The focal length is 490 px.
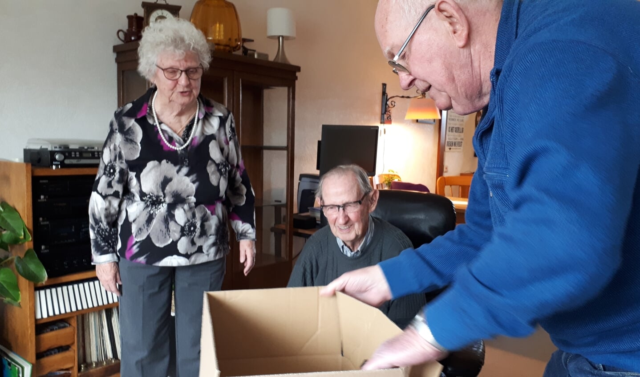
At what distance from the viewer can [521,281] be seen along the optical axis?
523 mm

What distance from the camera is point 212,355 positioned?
2.00 feet

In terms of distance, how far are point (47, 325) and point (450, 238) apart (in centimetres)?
191

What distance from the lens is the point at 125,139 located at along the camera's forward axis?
1.78 metres

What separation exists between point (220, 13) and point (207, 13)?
7cm

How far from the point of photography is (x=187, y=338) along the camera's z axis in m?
1.91

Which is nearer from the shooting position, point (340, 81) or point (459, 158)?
point (340, 81)

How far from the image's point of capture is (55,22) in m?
2.41

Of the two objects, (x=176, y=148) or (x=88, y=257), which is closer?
(x=176, y=148)

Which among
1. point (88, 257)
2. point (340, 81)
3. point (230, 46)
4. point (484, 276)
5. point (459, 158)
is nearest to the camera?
point (484, 276)

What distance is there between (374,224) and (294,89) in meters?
1.51

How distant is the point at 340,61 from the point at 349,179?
2.49 meters

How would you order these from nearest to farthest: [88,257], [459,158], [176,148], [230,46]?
[176,148] < [88,257] < [230,46] < [459,158]

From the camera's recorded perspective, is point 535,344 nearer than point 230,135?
No

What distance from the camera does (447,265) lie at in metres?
0.90

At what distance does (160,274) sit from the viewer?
181cm

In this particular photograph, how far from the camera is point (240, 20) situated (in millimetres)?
3170

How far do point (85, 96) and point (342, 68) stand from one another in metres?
2.16

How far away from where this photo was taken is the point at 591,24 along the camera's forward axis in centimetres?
54

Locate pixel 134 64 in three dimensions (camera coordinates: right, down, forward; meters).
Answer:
(-0.94, -0.63, 2.48)

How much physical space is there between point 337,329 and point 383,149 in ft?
12.7

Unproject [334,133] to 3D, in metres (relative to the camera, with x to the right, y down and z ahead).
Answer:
(0.09, -0.36, 3.20)

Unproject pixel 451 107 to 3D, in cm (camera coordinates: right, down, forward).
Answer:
(23, -14, 83)
